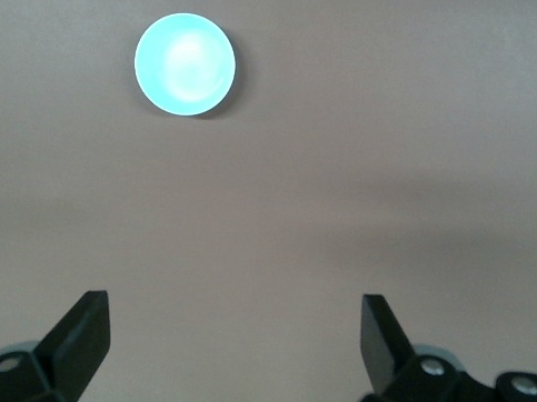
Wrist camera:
Measured across, the blue bowl comes to 12.4 centimetres.
The blue bowl sits 54.4 centimetres from the camera.
